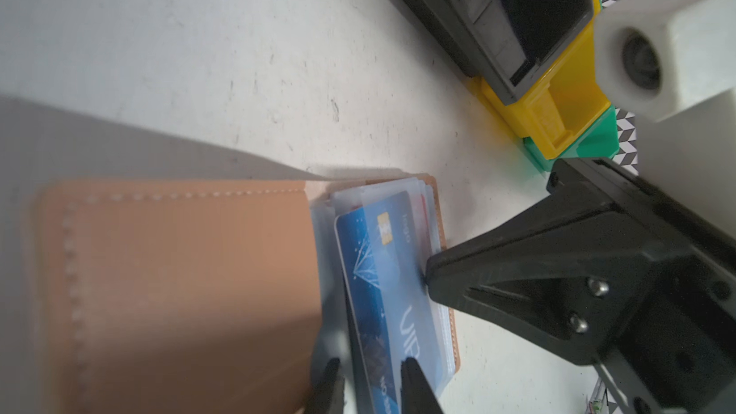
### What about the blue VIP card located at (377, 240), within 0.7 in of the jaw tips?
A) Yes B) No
B)

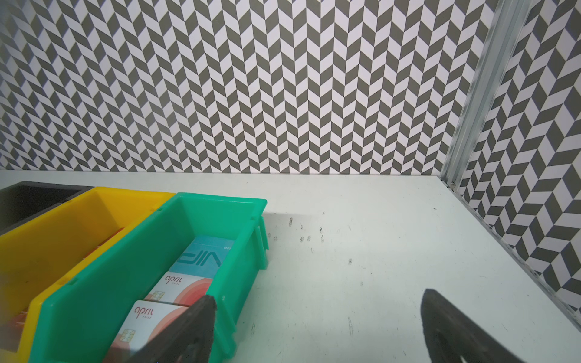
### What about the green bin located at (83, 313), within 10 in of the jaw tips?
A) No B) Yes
B)

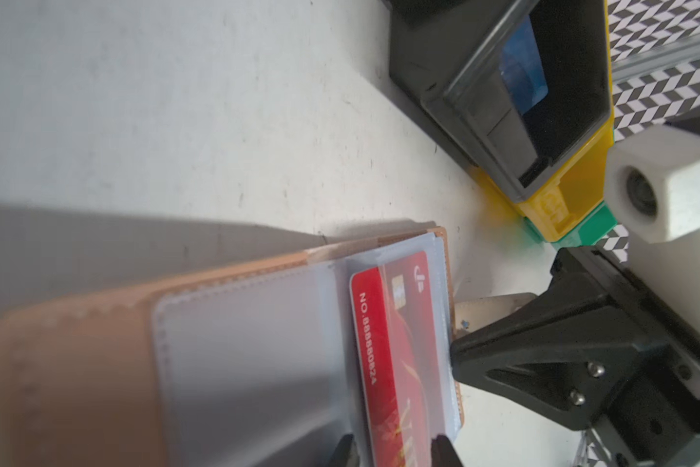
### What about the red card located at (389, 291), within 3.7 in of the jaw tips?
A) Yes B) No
A)

